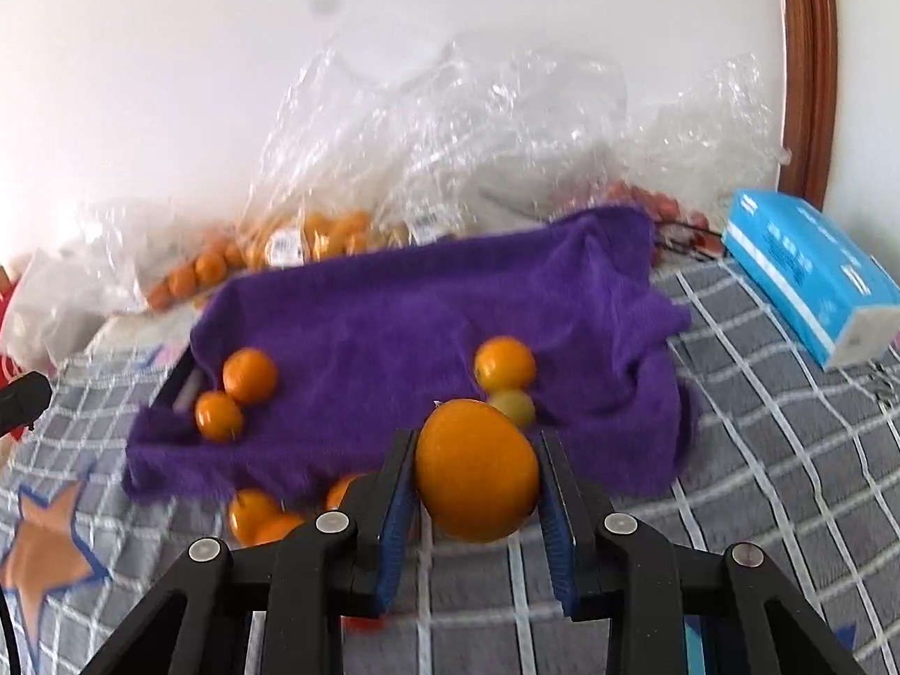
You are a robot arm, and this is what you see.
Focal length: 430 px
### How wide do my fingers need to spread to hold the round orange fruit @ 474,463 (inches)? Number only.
1.2

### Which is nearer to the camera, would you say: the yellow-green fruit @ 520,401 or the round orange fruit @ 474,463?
round orange fruit

